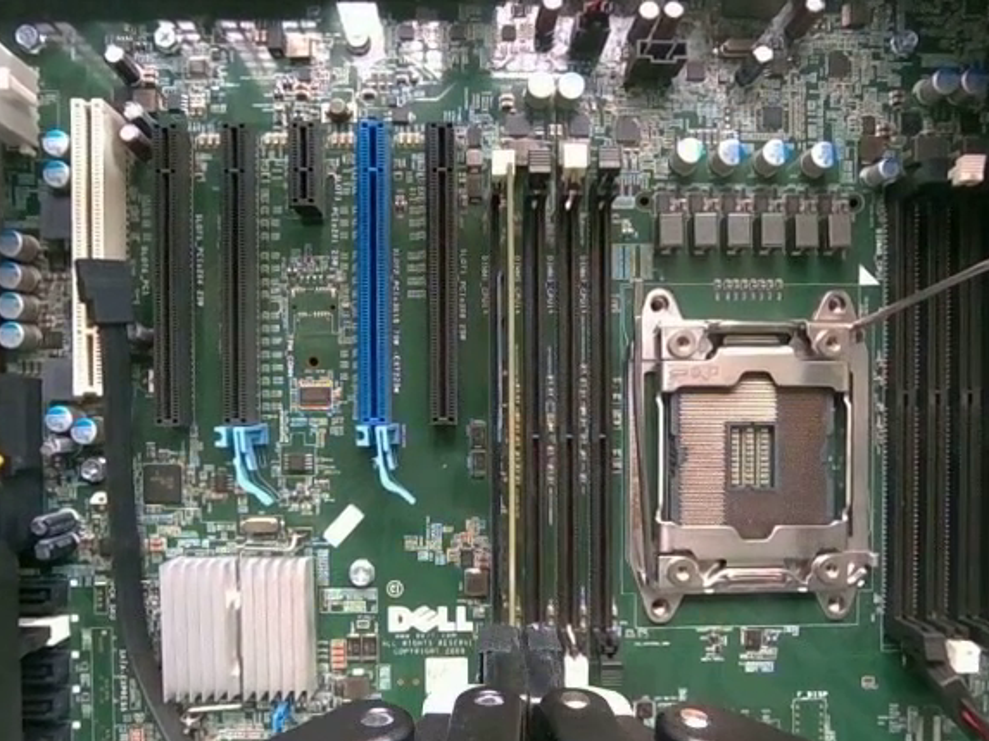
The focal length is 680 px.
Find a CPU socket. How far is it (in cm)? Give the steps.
Pixel: (748, 501)
Endpoints: (751, 322), (751, 593)
Apparent span = 593 - 322 = 271 px
True span ≈ 8.3 cm
Distance from the camera = focal length · true span / apparent span = 680 · 8.3 / 271 = 20.8 cm
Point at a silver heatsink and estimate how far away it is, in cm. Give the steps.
Pixel: (239, 631)
Endpoints: (160, 630), (314, 626)
Apparent span = √((314 - 160)² + (630 - 626)²) = 154 px
True span ≈ 4.5 cm
Distance from the camera = focal length · true span / apparent span = 680 · 4.5 / 154 = 19.9 cm
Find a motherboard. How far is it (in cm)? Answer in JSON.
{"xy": [380, 284], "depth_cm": 19.9}
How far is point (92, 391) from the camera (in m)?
0.195
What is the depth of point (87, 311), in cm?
18.9
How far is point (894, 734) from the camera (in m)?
0.215
